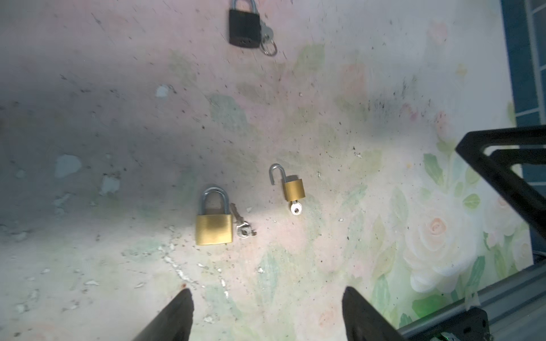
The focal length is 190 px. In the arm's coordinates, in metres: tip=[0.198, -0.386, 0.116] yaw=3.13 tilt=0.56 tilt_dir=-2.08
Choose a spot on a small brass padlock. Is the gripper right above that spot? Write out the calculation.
Small brass padlock: pixel (293, 189)
Where the gripper would land: (233, 240)
Error right in the image ≈ 0.062 m
Error up in the image ≈ 0.050 m
Image right, in the arm's axes = (cos(yaw), sin(yaw)) = (cos(3.13), sin(3.13)) = (-1.000, 0.012)
Image up, in the arm's axes = (-sin(yaw), cos(yaw)) = (-0.012, -1.000)
Move = error right · image right + error up · image up = 0.062 · (-1.000, 0.012) + 0.050 · (-0.012, -1.000) = (-0.063, -0.049) m
Target = tip + move = (0.198, -0.386) + (-0.063, -0.049) = (0.135, -0.435) m
Length of the move = √((-0.063)² + (-0.049)²) = 0.080 m
Lined up (within 0.02 m)? 0.080 ≥ 0.02, so no
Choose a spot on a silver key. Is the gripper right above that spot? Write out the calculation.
Silver key: pixel (296, 209)
Where the gripper would land: (233, 240)
Error right in the image ≈ 0.070 m
Error up in the image ≈ 0.029 m
Image right, in the arm's axes = (cos(yaw), sin(yaw)) = (cos(3.13), sin(3.13)) = (-1.000, 0.012)
Image up, in the arm's axes = (-sin(yaw), cos(yaw)) = (-0.012, -1.000)
Move = error right · image right + error up · image up = 0.070 · (-1.000, 0.012) + 0.029 · (-0.012, -1.000) = (-0.070, -0.028) m
Target = tip + move = (0.198, -0.386) + (-0.070, -0.028) = (0.128, -0.414) m
Length of the move = √((-0.070)² + (-0.028)²) = 0.075 m
Lined up (within 0.02 m)? 0.075 ≥ 0.02, so no
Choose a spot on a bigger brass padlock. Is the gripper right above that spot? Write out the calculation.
Bigger brass padlock: pixel (213, 224)
Where the gripper would land: (233, 240)
Error right in the image ≈ -0.020 m
Error up in the image ≈ 0.018 m
Image right, in the arm's axes = (cos(yaw), sin(yaw)) = (cos(3.13), sin(3.13)) = (-1.000, 0.012)
Image up, in the arm's axes = (-sin(yaw), cos(yaw)) = (-0.012, -1.000)
Move = error right · image right + error up · image up = -0.020 · (-1.000, 0.012) + 0.018 · (-0.012, -1.000) = (0.020, -0.018) m
Target = tip + move = (0.198, -0.386) + (0.020, -0.018) = (0.218, -0.404) m
Length of the move = √(0.020² + (-0.018)²) = 0.027 m
Lined up (within 0.02 m)? 0.027 ≥ 0.02, so no
